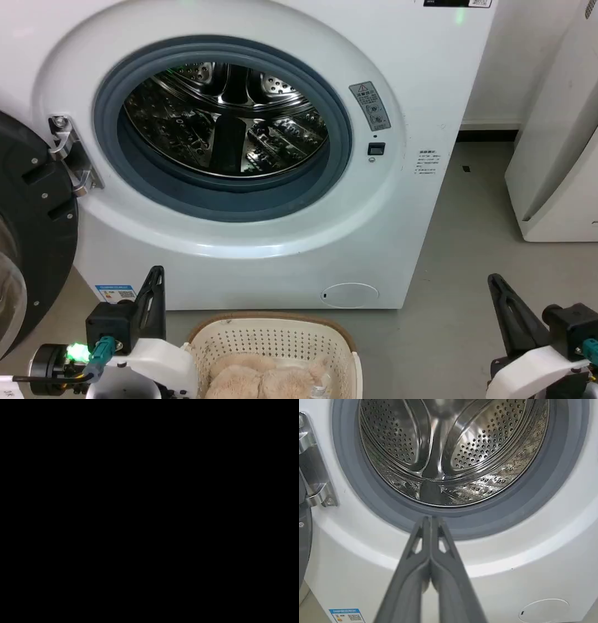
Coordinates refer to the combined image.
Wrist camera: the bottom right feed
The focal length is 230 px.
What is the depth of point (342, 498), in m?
0.36
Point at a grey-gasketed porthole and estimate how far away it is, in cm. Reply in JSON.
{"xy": [559, 463], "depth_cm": 32.8}
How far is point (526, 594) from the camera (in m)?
0.48
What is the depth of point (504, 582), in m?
0.45
